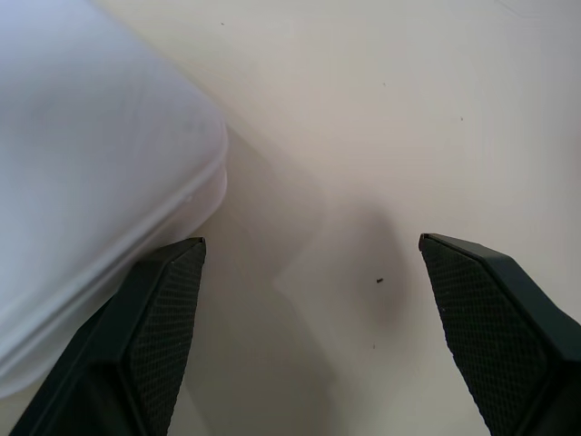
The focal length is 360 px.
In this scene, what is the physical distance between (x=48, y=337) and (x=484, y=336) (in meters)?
0.09

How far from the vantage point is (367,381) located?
10.0 cm

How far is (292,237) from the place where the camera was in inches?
4.51

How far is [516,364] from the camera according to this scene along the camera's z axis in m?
0.06

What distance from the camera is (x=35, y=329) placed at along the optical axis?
0.07 metres

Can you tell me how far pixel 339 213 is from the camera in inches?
4.79

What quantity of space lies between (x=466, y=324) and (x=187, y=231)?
2.72 inches

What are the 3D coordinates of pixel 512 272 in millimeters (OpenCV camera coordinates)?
(45, 11, 70)

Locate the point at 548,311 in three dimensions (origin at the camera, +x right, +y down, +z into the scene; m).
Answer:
(0.046, 0.016, 0.062)

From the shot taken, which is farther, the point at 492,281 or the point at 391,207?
the point at 391,207

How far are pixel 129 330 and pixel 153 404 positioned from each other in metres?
0.02

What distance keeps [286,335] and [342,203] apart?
48 millimetres

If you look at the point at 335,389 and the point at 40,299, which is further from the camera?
the point at 335,389

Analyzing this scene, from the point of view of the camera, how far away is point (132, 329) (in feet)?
0.19

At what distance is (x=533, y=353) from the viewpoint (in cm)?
5.8

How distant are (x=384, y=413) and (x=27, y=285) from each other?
0.299 feet

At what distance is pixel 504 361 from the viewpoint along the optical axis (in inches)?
2.53

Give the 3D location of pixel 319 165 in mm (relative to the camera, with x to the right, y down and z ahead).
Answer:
(12, -19, 129)

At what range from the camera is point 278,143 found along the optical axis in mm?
129

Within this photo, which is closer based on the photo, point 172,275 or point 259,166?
point 172,275

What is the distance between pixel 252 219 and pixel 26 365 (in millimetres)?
66
